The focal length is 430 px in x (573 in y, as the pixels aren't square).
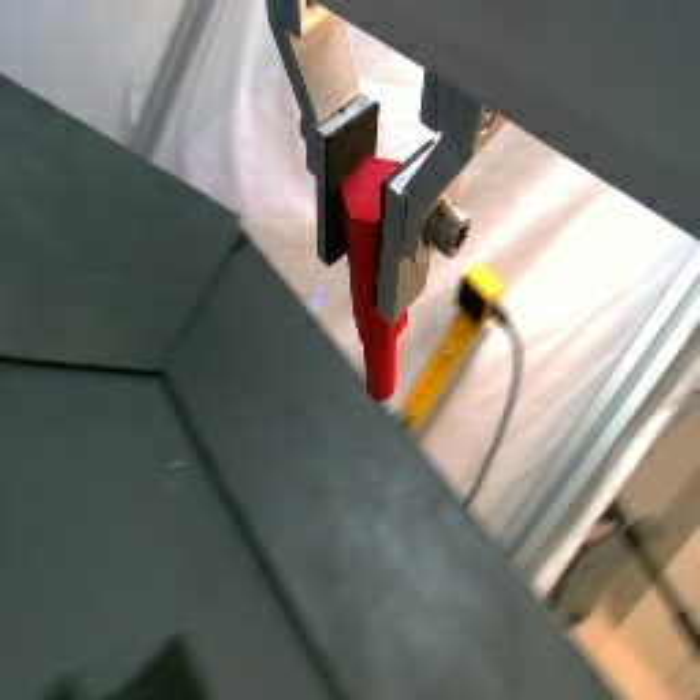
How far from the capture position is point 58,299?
1.464ft

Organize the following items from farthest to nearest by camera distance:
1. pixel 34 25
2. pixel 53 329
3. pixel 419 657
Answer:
pixel 34 25 > pixel 53 329 > pixel 419 657

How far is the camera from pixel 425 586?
441 millimetres

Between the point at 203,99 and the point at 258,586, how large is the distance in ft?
2.332

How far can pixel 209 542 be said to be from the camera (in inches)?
16.68

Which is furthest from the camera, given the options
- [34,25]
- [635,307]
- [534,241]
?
[34,25]

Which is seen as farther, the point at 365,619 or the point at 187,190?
the point at 187,190

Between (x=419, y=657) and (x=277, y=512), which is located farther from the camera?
(x=277, y=512)

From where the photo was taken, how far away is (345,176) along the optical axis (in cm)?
13.2

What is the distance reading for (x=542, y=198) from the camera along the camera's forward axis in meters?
0.574

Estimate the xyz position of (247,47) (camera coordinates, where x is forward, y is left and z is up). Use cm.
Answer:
(79.1, 17.5, 42.6)

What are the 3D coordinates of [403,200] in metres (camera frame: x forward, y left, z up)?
(0.105, -0.015, 0.028)

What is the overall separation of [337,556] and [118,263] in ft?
1.173

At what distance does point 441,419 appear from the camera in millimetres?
585

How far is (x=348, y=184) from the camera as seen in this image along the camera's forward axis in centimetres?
13.2

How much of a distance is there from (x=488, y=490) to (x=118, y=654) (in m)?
0.428

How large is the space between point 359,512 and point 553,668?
21.8cm

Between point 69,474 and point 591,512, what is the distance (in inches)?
20.87

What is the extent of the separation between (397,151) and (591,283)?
307 millimetres

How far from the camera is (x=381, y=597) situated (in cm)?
43.4

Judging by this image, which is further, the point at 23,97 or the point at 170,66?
the point at 170,66

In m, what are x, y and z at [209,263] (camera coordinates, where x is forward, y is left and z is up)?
(0.628, 0.194, 0.098)

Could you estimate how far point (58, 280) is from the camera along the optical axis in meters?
0.447
